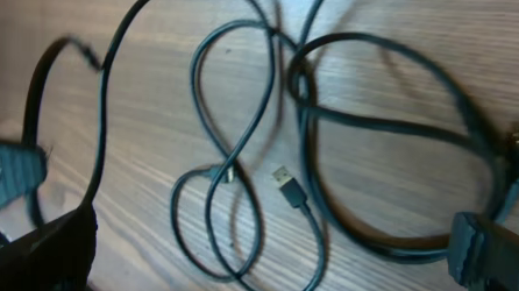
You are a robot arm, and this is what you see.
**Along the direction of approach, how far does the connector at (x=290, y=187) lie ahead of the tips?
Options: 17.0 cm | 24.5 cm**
17.0 cm

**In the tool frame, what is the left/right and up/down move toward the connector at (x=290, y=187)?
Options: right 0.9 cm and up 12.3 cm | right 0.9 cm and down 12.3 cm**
right 0.9 cm and down 12.3 cm

